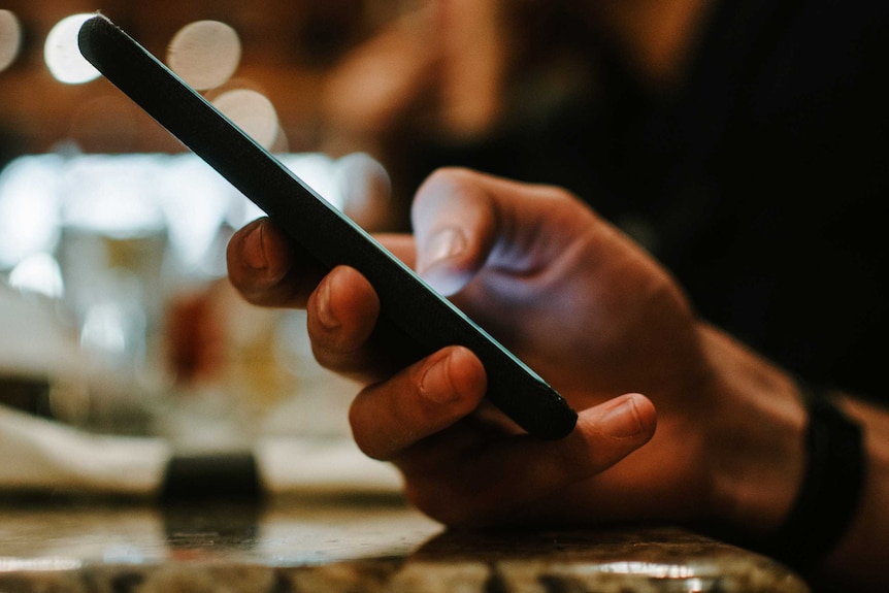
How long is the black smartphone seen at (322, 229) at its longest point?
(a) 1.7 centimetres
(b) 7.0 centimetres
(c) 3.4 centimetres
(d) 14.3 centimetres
d
